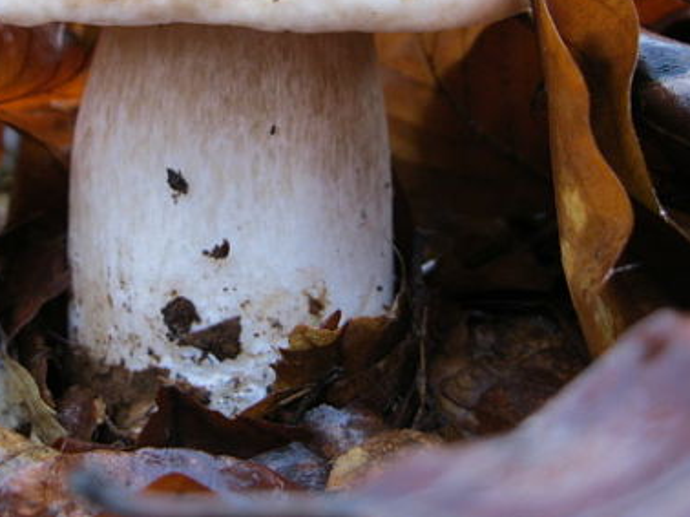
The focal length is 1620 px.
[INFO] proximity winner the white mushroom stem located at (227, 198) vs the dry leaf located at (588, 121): The dry leaf.
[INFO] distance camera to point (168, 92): 26 cm.
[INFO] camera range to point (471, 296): 28 cm.
